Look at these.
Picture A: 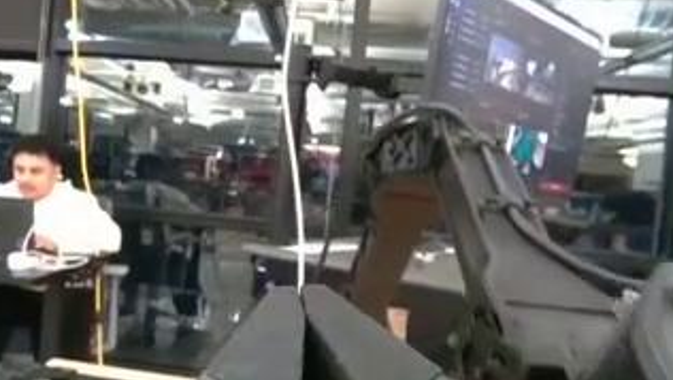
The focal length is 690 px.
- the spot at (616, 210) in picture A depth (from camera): 3.69 meters
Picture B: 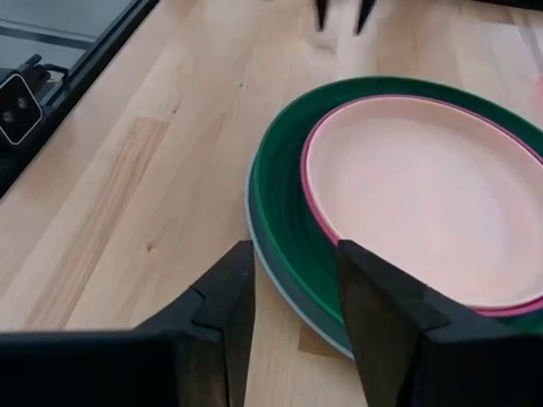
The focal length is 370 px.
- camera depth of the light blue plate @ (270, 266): 0.23 meters
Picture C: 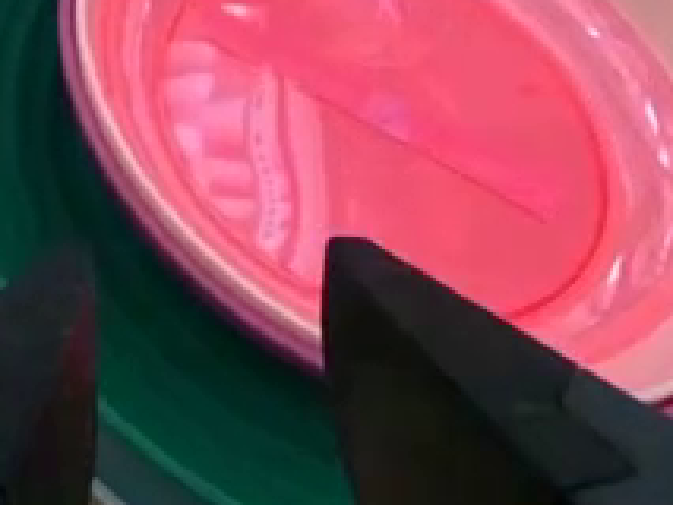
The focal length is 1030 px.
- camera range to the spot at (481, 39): 0.29 meters
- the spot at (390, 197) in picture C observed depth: 0.26 meters
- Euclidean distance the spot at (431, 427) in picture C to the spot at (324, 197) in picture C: 0.17 meters
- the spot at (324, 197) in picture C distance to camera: 0.25 meters
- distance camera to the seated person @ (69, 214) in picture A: 2.46 meters
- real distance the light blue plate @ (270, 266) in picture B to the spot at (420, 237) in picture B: 0.10 meters
